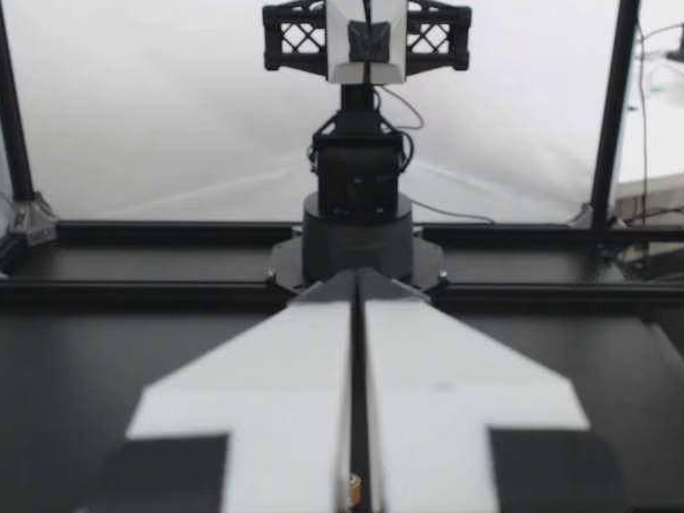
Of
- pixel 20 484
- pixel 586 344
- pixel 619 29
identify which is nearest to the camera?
pixel 20 484

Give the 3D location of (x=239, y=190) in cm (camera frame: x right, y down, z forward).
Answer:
(-13.5, -8.7, 97.8)

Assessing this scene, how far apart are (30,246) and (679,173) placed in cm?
90.2

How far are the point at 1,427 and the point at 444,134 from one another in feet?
1.971

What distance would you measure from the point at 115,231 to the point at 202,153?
0.146 m

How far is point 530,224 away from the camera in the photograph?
932mm

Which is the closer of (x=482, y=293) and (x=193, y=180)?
(x=482, y=293)

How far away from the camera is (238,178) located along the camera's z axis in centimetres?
97.1

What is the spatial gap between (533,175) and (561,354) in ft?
1.110

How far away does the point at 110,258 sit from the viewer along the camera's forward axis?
0.884 m

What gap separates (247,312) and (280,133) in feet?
0.921

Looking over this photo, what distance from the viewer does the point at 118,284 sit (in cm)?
78.6

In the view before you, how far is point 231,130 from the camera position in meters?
0.940

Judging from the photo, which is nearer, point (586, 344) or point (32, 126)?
point (586, 344)

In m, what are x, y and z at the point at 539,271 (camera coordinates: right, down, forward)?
(0.227, 0.017, 0.843)

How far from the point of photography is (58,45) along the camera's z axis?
0.883 meters

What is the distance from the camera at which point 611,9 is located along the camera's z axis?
0.855 meters

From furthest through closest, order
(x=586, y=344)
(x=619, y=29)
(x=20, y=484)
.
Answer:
(x=619, y=29) → (x=586, y=344) → (x=20, y=484)

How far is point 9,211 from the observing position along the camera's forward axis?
36.98 inches

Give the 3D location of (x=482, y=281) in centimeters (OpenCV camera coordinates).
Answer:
(15.2, 2.7, 79.0)

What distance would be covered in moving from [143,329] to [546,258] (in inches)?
18.28

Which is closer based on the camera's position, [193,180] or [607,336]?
[607,336]

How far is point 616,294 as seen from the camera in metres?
0.768
